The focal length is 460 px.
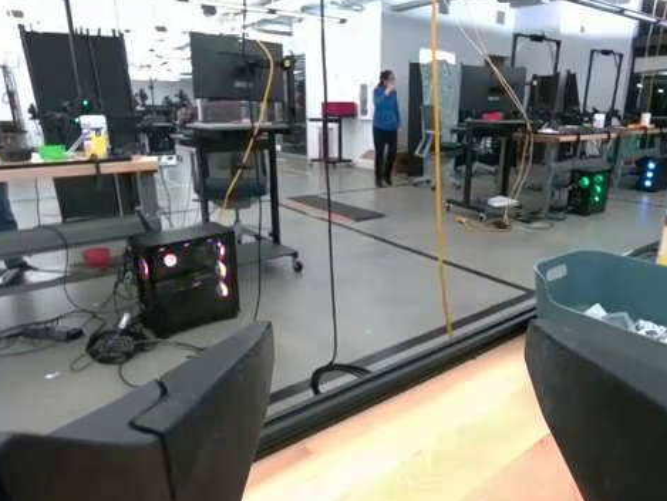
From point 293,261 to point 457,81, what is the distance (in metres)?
2.68

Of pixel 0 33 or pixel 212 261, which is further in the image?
pixel 0 33

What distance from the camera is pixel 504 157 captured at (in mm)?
4499

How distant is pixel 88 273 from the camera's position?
8.903ft

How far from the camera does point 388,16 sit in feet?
18.94

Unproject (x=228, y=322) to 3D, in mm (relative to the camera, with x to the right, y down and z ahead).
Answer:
(-568, 391, 2528)

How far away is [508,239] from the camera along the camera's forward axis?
3.85 meters

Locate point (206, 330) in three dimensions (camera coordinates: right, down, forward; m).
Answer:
(-0.659, 0.421, 2.437)

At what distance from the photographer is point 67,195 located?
8.858 feet

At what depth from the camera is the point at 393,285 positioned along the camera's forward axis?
9.750ft

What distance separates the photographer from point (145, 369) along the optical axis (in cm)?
209.6

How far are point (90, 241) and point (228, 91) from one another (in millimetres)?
1300

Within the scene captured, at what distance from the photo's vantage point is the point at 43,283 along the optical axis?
2.55 metres

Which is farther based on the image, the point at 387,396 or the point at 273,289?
the point at 273,289

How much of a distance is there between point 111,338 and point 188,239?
1.969ft

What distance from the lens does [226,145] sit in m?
2.96

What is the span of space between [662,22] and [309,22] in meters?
3.91

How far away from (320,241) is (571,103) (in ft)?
10.47

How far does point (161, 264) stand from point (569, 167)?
4072 mm

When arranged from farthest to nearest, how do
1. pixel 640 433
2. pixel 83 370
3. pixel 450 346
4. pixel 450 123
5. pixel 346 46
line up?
1. pixel 346 46
2. pixel 450 123
3. pixel 83 370
4. pixel 450 346
5. pixel 640 433

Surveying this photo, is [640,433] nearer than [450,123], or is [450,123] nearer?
[640,433]

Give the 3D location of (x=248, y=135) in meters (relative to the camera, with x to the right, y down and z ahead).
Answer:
(-0.541, -0.731, 2.978)

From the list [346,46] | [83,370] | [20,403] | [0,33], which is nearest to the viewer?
[20,403]
